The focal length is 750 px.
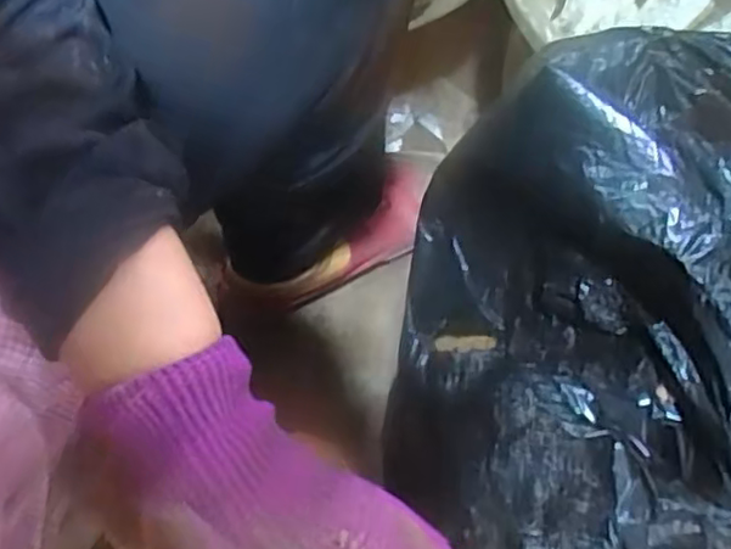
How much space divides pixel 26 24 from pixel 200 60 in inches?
2.57

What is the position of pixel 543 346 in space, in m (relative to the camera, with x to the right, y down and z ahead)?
(0.071, 0.028, 0.312)

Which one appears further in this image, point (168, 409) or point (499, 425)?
point (499, 425)

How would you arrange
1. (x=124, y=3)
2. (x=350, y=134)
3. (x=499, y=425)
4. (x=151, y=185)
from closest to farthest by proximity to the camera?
(x=151, y=185) < (x=124, y=3) < (x=499, y=425) < (x=350, y=134)

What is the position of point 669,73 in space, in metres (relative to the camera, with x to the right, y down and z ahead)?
(0.122, -0.081, 0.302)

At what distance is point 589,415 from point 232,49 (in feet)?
0.612

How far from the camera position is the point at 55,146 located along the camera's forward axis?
22.2 cm

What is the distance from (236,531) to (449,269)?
18.7 cm

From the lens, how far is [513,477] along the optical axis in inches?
11.59

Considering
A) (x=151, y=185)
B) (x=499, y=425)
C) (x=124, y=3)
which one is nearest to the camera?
(x=151, y=185)

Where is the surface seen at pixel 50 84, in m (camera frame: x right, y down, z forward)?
(-0.100, -0.060, 0.227)

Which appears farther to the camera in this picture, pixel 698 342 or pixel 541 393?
pixel 541 393

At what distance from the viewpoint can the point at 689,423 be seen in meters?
0.266

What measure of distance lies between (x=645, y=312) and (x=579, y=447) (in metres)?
0.054

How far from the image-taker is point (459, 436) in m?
0.320

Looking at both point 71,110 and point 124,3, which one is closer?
point 71,110

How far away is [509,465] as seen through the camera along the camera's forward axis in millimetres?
295

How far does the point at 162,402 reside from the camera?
0.212 metres

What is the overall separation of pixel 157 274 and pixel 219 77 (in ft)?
0.310

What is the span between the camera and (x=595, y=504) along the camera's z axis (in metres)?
0.268

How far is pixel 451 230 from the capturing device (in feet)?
1.172

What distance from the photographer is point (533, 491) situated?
28.9cm

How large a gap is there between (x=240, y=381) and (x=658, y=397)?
0.470ft
